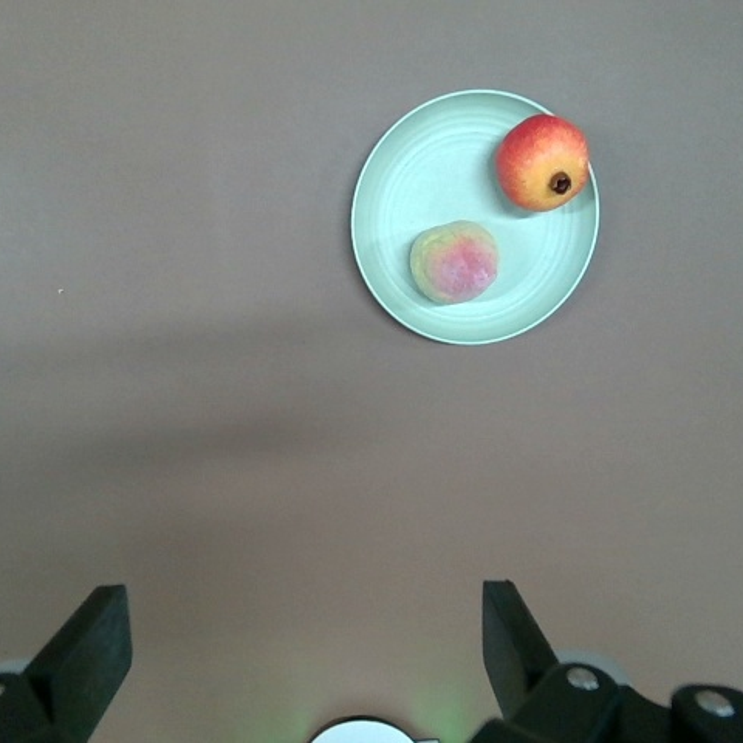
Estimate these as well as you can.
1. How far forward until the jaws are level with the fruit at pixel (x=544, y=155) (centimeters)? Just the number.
33.9
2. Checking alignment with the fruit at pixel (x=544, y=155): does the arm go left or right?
right
